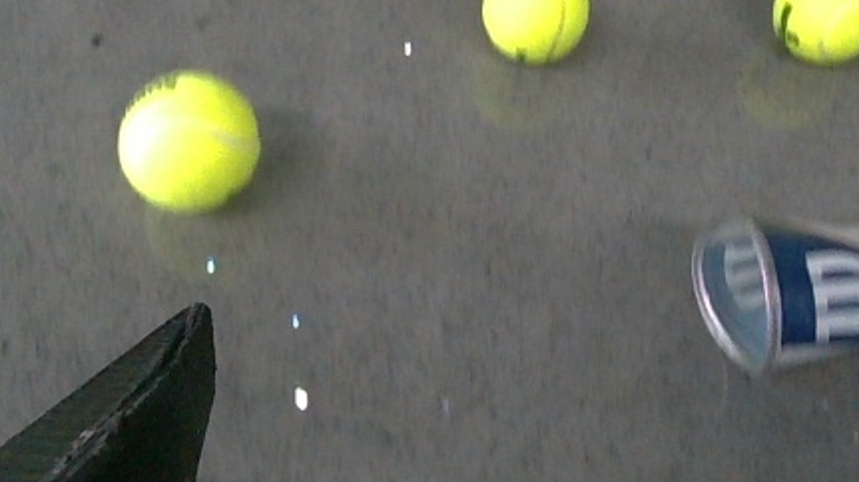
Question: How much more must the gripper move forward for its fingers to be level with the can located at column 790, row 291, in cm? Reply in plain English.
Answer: To be level with the can located at column 790, row 291, the gripper must still advance 18.8 cm.

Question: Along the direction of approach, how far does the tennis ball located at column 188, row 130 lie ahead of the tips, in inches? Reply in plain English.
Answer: Along the tool axis, the tennis ball located at column 188, row 130 sits beyond the tool tip by 10.2 in.

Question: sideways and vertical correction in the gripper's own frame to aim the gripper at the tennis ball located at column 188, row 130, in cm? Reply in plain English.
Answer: In the tool frame, pointing the fingers straight at the tennis ball located at column 188, row 130 calls for a shift of 13.7 cm to the left and 10.1 cm down.

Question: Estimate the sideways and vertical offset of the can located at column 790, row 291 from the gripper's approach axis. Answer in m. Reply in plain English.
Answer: To center the can located at column 790, row 291 on the tool axis, the gripper moves 0.131 m to the right and 0.142 m down.

